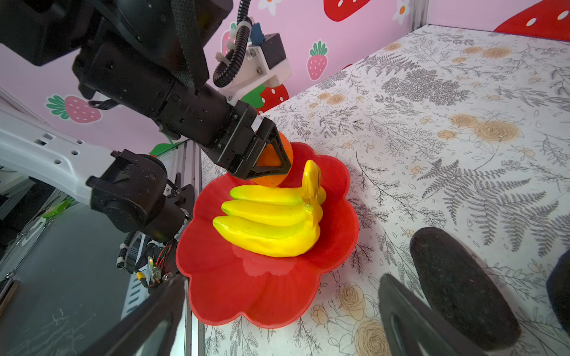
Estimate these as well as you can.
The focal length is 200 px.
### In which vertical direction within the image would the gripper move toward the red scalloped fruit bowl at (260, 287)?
down

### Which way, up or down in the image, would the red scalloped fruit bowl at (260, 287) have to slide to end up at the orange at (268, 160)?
up

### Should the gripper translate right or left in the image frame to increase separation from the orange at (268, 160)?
right

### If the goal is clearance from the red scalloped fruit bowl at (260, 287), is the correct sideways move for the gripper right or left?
right

